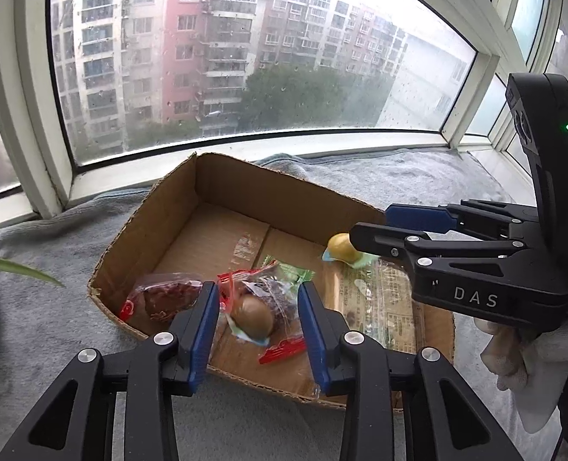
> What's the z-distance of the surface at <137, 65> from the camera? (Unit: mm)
190 mm
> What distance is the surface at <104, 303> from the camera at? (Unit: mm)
138 mm
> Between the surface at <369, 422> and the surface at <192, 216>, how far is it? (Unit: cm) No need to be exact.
24 cm
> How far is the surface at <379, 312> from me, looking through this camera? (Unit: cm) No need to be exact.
18 cm
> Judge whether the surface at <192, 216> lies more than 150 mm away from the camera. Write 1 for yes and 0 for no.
1
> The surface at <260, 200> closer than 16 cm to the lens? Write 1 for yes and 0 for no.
0
